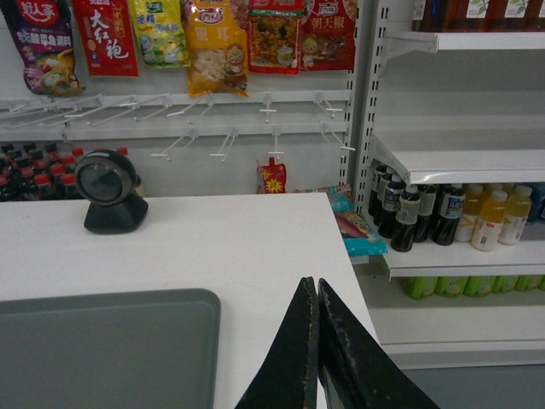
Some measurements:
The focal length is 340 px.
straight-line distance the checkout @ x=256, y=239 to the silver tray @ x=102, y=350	271 mm.
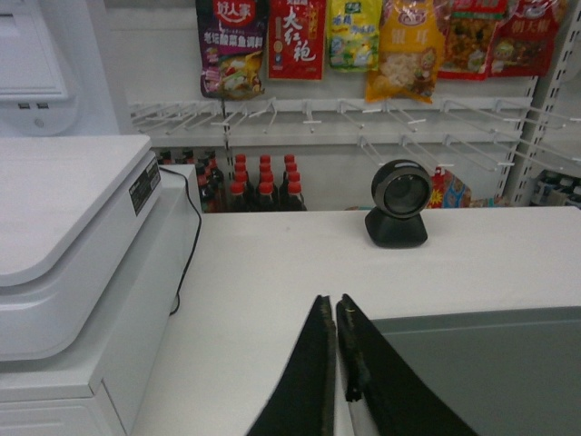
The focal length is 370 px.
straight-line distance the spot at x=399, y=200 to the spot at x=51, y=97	509 mm.
